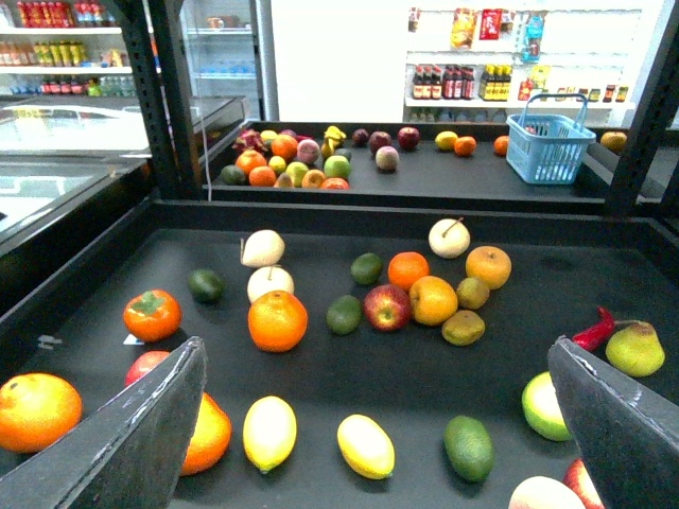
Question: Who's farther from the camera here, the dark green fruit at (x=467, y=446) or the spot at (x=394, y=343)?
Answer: Between the dark green fruit at (x=467, y=446) and the spot at (x=394, y=343), the object deeper in the scene is the spot at (x=394, y=343).

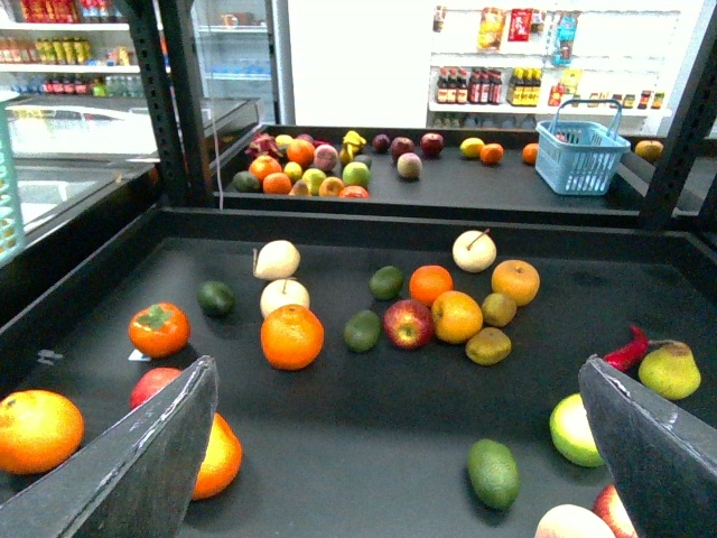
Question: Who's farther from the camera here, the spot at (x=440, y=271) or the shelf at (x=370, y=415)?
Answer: Between the spot at (x=440, y=271) and the shelf at (x=370, y=415), the object deeper in the scene is the spot at (x=440, y=271).

